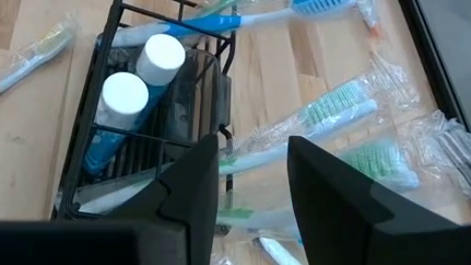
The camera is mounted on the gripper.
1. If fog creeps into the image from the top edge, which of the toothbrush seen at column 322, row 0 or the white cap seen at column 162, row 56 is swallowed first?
the toothbrush
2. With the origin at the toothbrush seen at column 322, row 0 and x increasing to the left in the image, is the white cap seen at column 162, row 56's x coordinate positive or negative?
positive
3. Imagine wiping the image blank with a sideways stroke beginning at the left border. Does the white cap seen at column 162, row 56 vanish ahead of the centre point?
yes
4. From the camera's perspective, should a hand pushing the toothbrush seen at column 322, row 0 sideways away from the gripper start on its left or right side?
left
